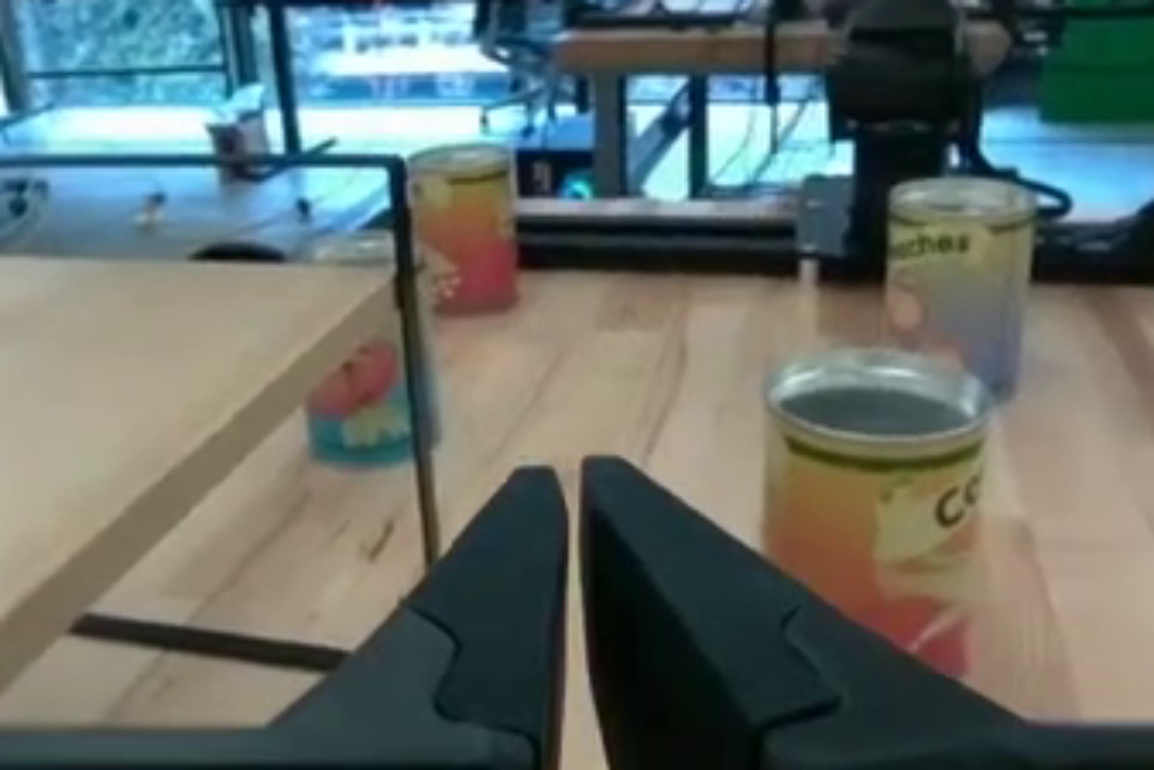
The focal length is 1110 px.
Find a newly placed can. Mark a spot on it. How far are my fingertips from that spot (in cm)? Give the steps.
Where the fingertips would meet: pixel (565, 510), depth ≈ 11.0 cm
Newly placed can: pixel (881, 412), depth ≈ 33.3 cm
Forward = object depth − fingertip depth = 33.3 − 11.0 = 22.3 cm
Right of the fingertips ≈ 11.6 cm
Down from the fingertips ≈ 1.0 cm
Total distance = √(forward² + right² + down²) = √(22.3² + 11.6² + 1.0²) = 25.2 cm
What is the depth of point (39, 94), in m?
4.846
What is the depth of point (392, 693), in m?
0.062
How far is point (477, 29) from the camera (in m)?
4.001
